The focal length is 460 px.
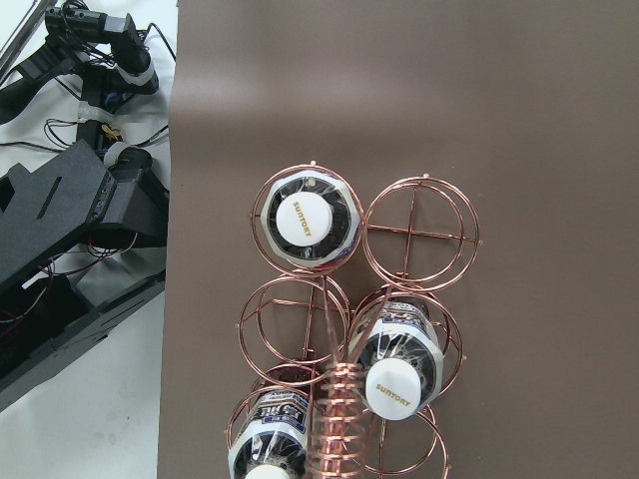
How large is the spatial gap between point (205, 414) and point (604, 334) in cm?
41.0

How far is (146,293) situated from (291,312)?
0.160m

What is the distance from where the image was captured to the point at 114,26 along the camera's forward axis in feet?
1.549

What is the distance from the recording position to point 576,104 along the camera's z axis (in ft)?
1.449

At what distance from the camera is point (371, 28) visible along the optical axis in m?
0.456

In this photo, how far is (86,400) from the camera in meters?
0.608

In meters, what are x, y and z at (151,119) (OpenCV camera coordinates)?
(-0.212, -0.155, 0.585)

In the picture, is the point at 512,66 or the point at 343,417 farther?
the point at 512,66

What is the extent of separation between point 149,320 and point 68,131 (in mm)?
264

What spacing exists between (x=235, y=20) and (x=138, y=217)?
0.222 m

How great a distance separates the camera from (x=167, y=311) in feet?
1.598

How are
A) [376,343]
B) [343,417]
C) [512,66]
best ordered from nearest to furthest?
[343,417], [376,343], [512,66]

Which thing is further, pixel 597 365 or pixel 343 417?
pixel 597 365

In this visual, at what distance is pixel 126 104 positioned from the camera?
1.921 ft

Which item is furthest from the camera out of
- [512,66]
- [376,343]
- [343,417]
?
[512,66]

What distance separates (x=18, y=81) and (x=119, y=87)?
0.131 m

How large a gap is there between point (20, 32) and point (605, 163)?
67.9 cm

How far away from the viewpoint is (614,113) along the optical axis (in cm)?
43.8

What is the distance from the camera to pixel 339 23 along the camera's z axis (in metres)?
0.459

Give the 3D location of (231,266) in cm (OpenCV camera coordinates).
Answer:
(-9.2, 2.6, 48.0)

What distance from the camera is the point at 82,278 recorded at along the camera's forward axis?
0.581 metres

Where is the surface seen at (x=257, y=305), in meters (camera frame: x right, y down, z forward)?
(-0.065, 0.066, 0.479)
